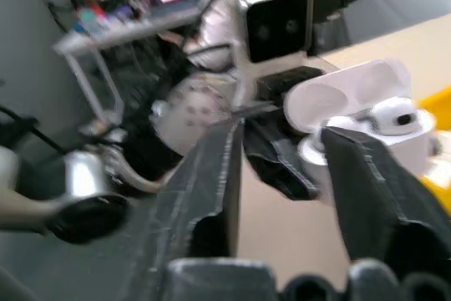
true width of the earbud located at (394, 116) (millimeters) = 19
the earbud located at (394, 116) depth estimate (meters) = 0.131
